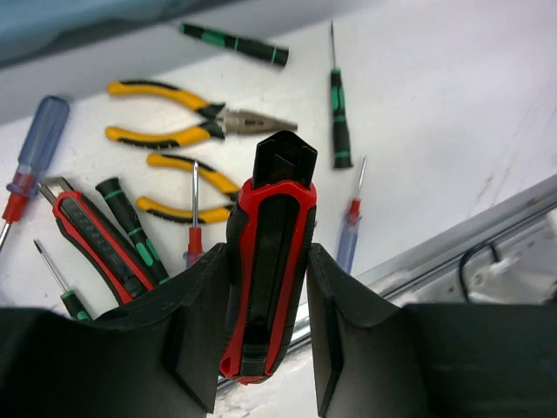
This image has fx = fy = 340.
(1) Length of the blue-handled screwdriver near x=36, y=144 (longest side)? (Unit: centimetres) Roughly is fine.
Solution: 12 cm
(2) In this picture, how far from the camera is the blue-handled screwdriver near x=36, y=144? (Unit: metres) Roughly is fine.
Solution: 0.26 m
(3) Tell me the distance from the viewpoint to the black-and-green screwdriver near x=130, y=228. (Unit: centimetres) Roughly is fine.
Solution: 28 cm
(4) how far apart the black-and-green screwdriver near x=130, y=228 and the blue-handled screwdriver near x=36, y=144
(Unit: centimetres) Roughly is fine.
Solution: 9 cm
